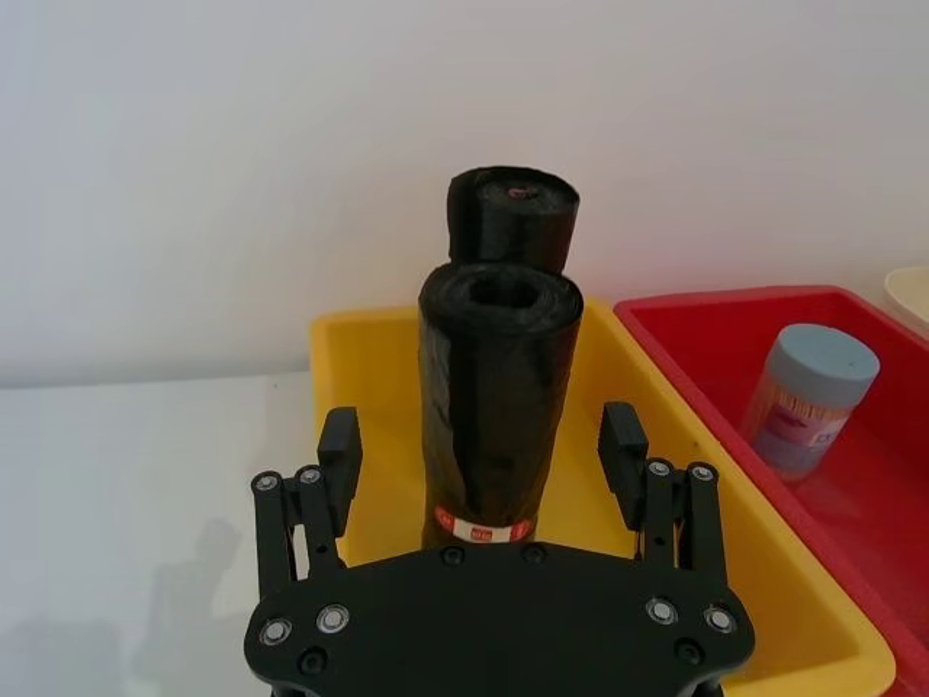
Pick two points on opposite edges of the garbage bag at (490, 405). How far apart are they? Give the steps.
True span ≈ 4.5 cm
Endpoints: (423, 405), (562, 405)
Span in pixels = 562 - 423 = 139 px
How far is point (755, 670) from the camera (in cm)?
23.6
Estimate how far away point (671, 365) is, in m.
0.328
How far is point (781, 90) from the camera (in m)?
0.359
